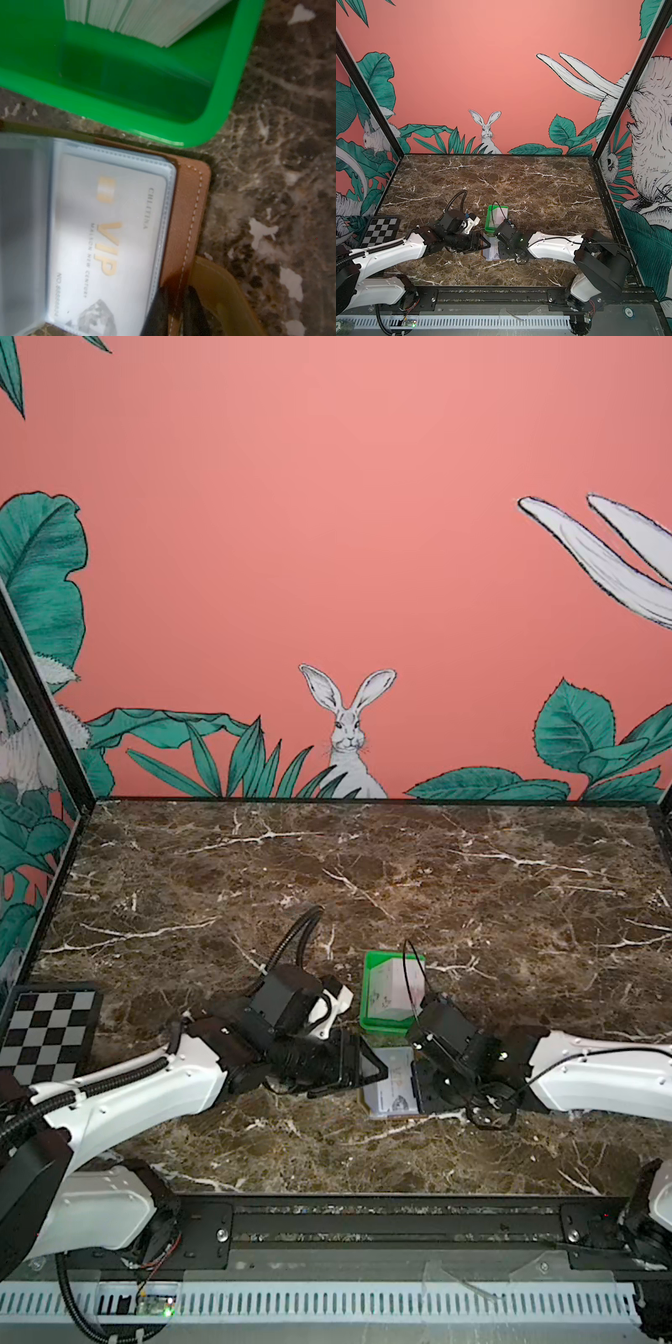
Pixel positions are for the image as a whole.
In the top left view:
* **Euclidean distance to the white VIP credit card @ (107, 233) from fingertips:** 4.2 cm
